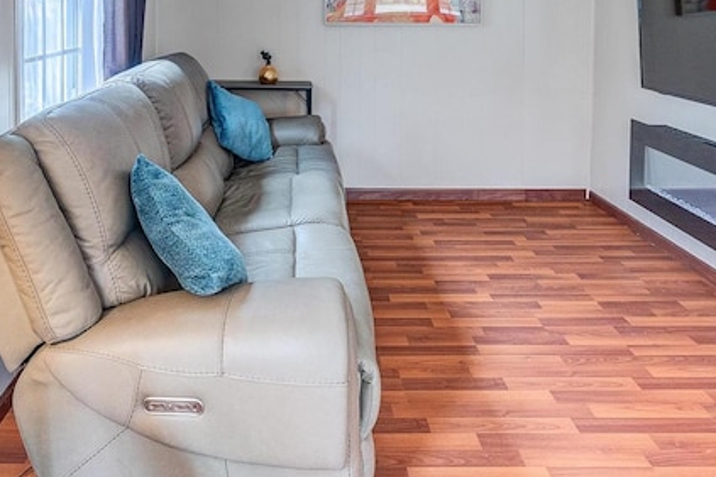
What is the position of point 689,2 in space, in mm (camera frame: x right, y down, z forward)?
(1404, -1001, 4570)

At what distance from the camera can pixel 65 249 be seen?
2364mm

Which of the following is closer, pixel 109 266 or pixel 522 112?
pixel 109 266

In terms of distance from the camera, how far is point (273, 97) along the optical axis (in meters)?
5.95

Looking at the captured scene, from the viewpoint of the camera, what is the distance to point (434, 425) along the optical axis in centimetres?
314

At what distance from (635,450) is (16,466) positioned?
1.67 meters

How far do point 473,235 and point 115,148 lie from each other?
3.20 meters

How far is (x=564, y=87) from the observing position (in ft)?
21.8

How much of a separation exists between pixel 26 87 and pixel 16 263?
1559 mm

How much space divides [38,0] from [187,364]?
2.13 m

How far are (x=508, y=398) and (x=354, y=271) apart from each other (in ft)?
2.28

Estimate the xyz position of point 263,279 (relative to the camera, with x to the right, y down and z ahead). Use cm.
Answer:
(-25, 11, 282)

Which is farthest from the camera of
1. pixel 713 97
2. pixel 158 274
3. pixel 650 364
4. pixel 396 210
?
pixel 396 210

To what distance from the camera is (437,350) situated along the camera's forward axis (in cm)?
380

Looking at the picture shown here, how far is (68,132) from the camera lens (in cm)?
258

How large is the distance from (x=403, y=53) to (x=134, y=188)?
4.15 metres

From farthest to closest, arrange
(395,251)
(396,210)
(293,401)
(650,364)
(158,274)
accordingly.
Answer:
(396,210), (395,251), (650,364), (158,274), (293,401)

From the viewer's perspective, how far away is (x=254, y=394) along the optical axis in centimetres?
229

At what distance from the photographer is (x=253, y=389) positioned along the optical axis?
2287 millimetres

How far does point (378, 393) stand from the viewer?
245 centimetres

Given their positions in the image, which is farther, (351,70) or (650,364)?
(351,70)

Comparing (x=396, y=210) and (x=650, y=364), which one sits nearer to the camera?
(x=650, y=364)

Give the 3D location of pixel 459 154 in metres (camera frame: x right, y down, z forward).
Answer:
(0.63, -0.52, 6.71)
